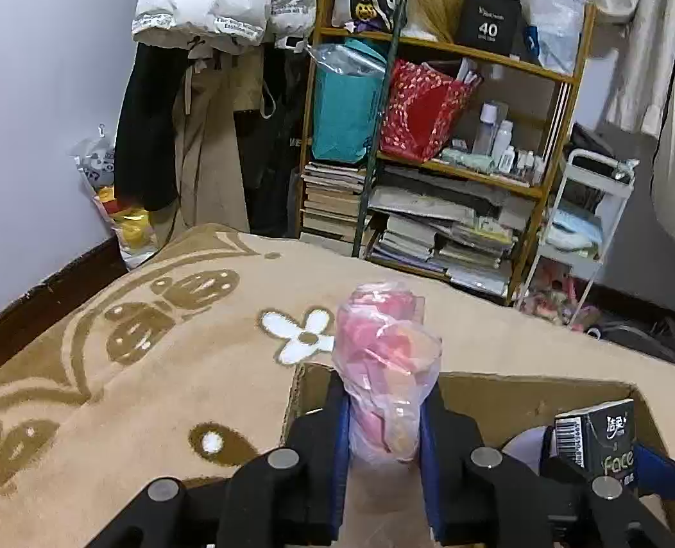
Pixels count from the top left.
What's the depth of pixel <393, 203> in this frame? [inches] 43.5in
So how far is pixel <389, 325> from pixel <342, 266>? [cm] 42.5cm
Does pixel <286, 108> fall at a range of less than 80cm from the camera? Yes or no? No
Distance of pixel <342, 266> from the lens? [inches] 21.1in
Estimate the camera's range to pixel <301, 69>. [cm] 109.1cm
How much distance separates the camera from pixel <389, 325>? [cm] 11.0cm
